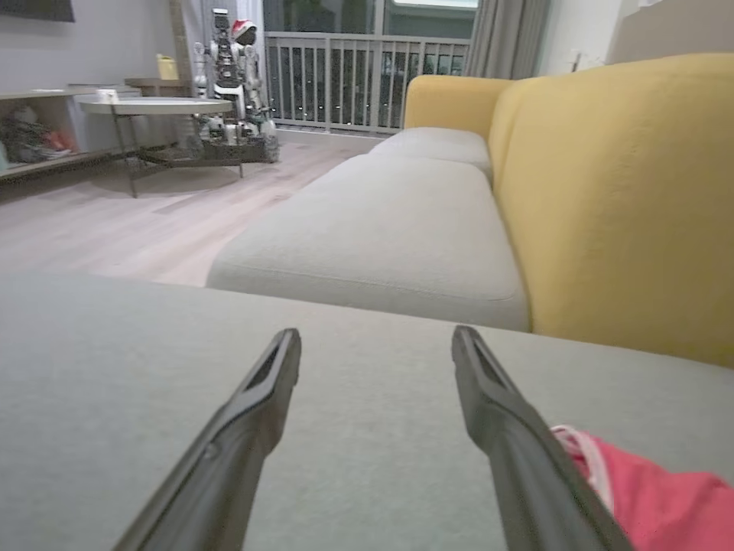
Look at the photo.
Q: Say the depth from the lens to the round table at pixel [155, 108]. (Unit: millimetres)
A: 1840 millimetres.
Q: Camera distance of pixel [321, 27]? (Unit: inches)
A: 131.6 inches.
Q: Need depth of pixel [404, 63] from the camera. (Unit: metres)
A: 3.207 metres.
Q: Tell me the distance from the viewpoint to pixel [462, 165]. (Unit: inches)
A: 53.2 inches.
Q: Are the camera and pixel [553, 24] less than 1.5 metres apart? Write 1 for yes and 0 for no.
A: 0
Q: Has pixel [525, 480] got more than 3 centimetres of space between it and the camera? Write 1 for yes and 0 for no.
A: 1
